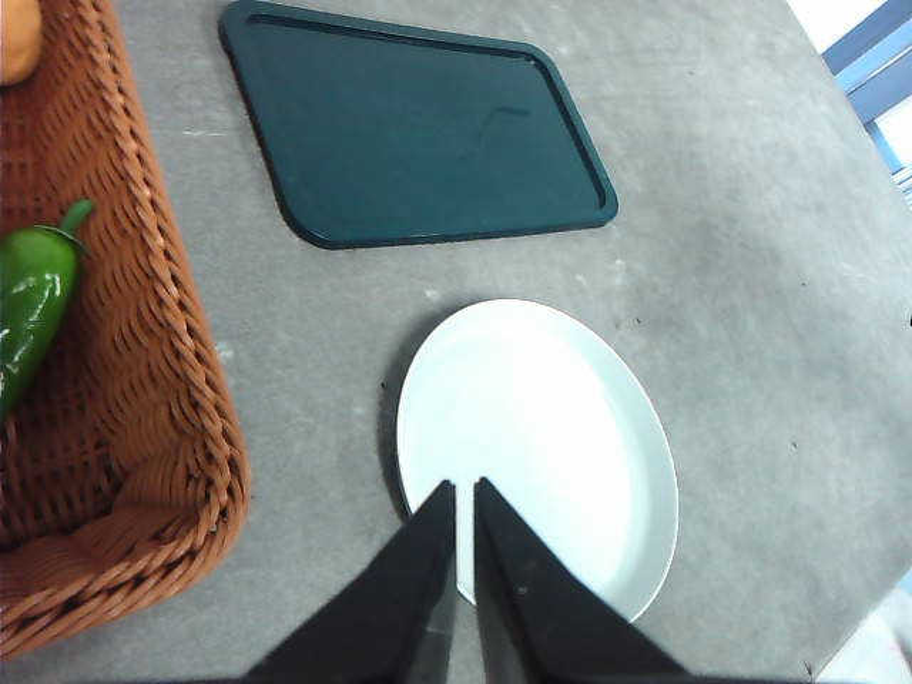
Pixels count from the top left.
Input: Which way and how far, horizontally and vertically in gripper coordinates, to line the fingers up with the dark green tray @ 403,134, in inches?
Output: 1.6 inches to the left; 2.0 inches up.
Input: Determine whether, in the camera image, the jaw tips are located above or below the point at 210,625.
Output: Above.
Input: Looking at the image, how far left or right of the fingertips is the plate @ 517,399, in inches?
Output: 1.1 inches to the right.
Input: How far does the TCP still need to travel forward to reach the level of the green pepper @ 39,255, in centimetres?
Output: 12.2 centimetres.
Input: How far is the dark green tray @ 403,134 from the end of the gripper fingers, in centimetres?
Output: 33.2 centimetres.
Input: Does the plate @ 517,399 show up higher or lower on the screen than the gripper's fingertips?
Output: Higher.
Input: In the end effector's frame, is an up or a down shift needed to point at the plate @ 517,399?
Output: Down.
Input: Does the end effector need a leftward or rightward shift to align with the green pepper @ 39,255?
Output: Left.
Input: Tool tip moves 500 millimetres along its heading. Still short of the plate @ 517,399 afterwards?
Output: Nope.
